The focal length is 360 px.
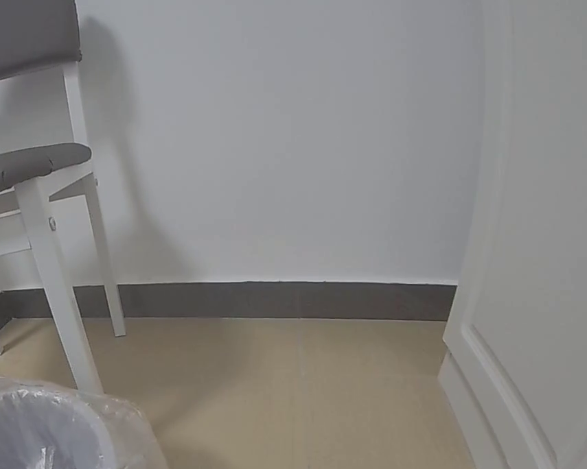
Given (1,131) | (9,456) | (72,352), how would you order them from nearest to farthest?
(9,456), (72,352), (1,131)

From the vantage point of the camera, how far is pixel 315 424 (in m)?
0.538

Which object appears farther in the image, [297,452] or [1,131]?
[1,131]

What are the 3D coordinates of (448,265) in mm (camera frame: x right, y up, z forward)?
(355, -54, 846)

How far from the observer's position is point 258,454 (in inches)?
18.25

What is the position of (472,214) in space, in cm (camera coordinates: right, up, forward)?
(38.9, 5.8, 81.2)

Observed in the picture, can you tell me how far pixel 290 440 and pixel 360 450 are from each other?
108mm

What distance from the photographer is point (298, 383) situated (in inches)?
24.87

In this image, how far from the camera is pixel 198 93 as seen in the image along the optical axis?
0.692 metres

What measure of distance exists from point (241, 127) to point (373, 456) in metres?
0.622

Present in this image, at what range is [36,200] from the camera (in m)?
0.288

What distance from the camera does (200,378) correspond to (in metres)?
0.617

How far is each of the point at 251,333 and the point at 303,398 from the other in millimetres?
228

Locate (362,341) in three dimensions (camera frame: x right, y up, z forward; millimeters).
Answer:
(156, -221, 782)

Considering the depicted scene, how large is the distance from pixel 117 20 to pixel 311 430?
0.829m

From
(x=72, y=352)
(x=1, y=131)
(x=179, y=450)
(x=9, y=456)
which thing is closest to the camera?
(x=9, y=456)

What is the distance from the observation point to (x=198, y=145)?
0.723 m

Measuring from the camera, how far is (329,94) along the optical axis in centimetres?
71.7

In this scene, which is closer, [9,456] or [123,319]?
[9,456]

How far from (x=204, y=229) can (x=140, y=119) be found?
26.8 centimetres

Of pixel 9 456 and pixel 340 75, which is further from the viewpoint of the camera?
pixel 340 75

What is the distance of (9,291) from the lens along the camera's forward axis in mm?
751

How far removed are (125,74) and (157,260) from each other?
16.16 inches
